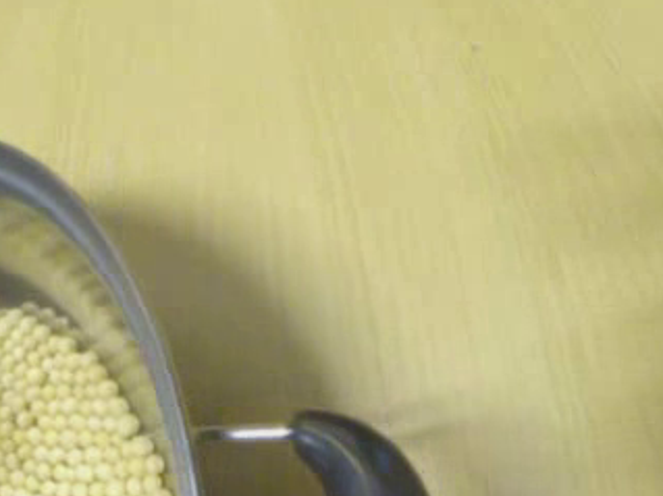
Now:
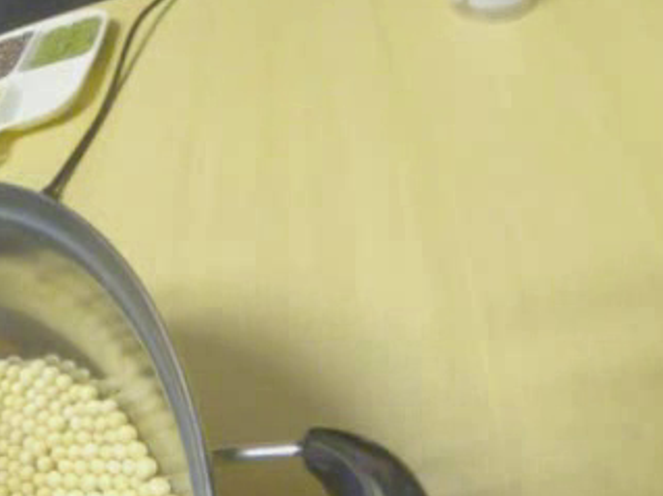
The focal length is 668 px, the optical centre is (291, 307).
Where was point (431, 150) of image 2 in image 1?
[71, 78]
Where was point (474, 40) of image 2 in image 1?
out of view
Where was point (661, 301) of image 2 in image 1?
[271, 234]
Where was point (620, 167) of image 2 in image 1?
[272, 63]
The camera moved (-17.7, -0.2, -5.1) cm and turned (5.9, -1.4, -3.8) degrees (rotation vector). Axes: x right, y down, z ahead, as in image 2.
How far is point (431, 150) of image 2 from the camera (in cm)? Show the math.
Same point in image 1: (71, 78)
Lens distortion: too large to triangulate
Depth ≈ 37.3 cm
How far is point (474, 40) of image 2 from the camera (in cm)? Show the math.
Same point in image 1: out of view, so can't triangulate
Depth ≈ 42.0 cm
